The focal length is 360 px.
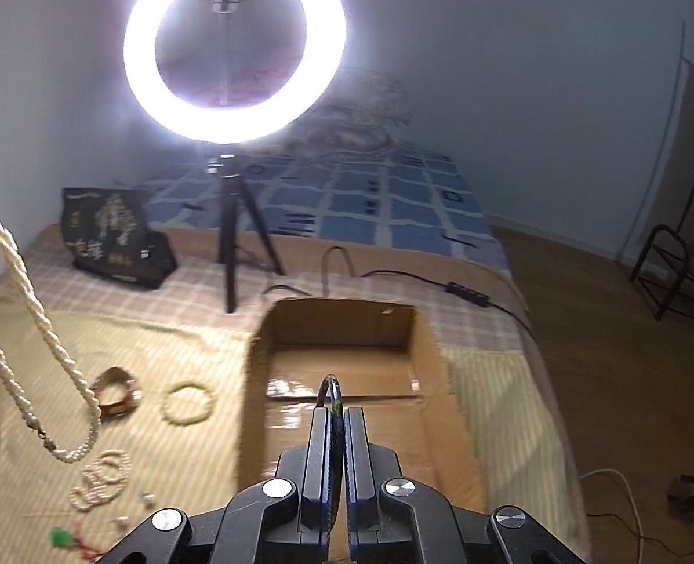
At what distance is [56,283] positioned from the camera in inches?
18.15

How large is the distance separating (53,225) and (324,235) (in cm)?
62.5

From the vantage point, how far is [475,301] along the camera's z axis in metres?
0.515

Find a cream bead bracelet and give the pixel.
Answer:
(187, 402)

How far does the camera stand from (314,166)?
1.082 metres

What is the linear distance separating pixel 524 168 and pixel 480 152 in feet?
0.775

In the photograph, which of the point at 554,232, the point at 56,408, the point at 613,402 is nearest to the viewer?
the point at 56,408

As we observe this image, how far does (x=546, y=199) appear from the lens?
5.158ft

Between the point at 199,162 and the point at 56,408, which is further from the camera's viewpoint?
the point at 199,162

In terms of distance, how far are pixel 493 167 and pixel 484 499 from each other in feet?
5.342

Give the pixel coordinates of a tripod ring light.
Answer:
(234, 38)

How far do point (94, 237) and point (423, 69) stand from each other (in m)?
1.427

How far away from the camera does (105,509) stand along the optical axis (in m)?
0.210

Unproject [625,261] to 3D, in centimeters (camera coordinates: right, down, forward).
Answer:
(160.8, -17.5, 160.4)

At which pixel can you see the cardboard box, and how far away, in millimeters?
[429,346], 347 millimeters

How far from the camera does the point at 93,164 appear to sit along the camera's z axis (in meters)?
0.721

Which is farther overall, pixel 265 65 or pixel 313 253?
pixel 313 253

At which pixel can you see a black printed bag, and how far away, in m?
(112, 239), 0.454 m

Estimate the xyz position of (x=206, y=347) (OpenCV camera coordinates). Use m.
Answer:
(-0.163, 0.073, 0.385)

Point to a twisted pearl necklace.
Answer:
(25, 311)

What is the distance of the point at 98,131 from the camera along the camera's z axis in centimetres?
70.5

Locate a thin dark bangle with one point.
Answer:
(331,389)

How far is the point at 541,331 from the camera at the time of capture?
1.045m
